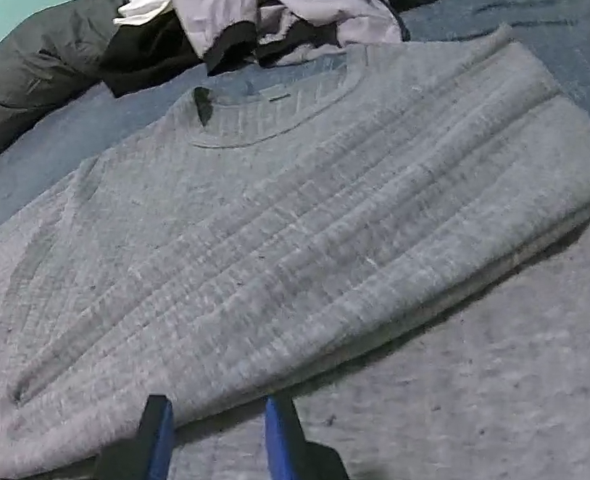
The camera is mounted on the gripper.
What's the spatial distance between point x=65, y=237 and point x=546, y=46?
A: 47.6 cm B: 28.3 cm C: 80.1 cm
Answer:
A
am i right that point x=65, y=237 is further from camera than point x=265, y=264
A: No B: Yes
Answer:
B
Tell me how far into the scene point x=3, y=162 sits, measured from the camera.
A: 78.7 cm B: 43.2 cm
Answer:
A
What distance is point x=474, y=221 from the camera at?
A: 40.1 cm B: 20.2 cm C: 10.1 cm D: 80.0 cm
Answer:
B
